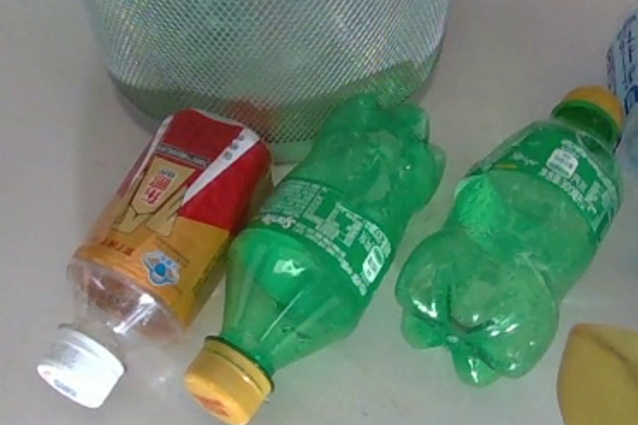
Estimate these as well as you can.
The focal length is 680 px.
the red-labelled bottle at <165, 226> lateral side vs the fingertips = left
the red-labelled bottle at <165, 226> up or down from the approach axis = down
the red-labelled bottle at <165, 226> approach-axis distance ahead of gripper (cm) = 16
